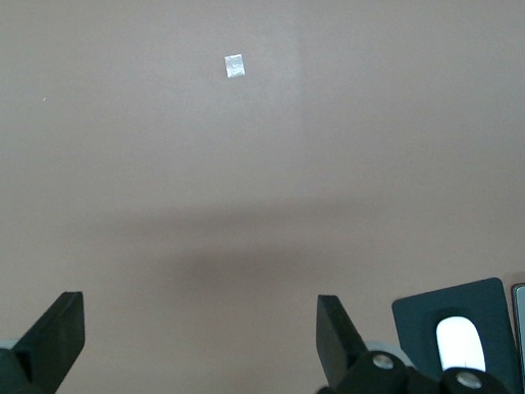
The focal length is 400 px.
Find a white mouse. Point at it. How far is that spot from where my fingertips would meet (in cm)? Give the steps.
Where the fingertips would meet: at (201, 303), depth ≈ 16.4 cm
White mouse: at (460, 342), depth ≈ 55.4 cm
Ahead = object depth − fingertip depth = 55.4 − 16.4 = 39.0 cm
Right of the fingertips ≈ 34.1 cm
Down from the fingertips ≈ 20.5 cm
Distance = √(ahead² + right² + down²) = √(39.0² + 34.1² + 20.5²) = 55.7 cm
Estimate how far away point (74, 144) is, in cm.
57.1
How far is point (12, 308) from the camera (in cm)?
59.0
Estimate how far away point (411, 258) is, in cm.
56.6
